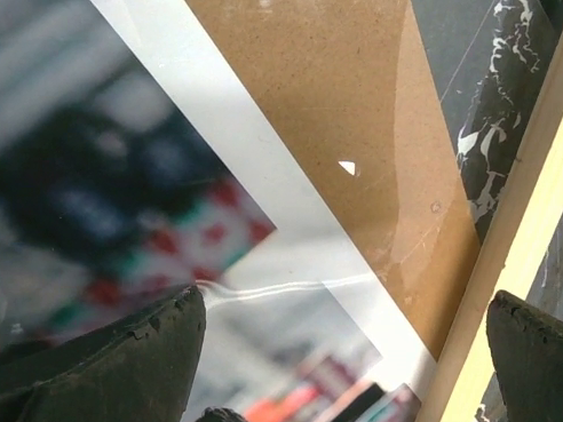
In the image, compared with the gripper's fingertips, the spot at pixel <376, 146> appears higher.
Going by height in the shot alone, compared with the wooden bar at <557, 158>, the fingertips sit lower.
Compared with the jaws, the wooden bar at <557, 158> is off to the right.
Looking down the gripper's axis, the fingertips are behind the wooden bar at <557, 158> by 5 cm.
